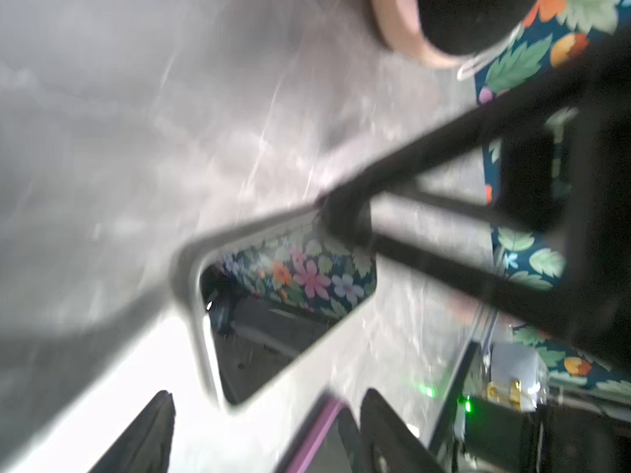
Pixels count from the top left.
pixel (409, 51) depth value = 21.4 cm
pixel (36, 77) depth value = 8.1 cm
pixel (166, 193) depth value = 11.4 cm
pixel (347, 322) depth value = 22.0 cm
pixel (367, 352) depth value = 24.2 cm
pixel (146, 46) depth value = 10.7 cm
